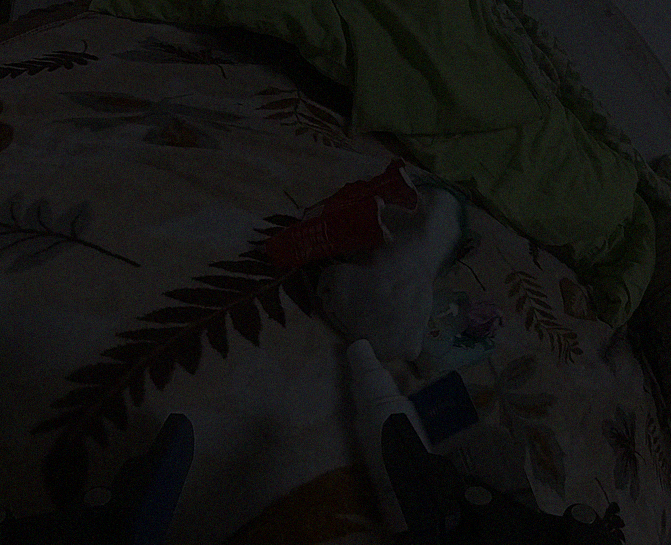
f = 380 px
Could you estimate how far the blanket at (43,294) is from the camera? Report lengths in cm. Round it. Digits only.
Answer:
13
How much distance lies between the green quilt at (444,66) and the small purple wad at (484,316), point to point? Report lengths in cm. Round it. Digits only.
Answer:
34
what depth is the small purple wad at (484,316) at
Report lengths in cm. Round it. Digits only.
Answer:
25
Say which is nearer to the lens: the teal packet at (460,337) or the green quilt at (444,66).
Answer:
teal packet
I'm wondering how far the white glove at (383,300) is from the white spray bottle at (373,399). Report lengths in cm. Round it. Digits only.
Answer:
5
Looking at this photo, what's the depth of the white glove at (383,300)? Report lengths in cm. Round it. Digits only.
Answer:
19
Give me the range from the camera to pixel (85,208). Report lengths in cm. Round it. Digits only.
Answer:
17
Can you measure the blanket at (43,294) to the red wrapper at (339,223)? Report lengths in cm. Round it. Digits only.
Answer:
15
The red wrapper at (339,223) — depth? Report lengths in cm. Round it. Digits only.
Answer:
19
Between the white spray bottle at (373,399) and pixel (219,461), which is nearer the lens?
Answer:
pixel (219,461)
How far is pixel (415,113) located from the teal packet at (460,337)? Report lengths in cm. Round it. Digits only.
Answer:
32
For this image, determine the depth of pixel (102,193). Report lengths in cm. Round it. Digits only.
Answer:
19
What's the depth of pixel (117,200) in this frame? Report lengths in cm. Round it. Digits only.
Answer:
19
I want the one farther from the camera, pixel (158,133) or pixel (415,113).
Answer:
pixel (415,113)
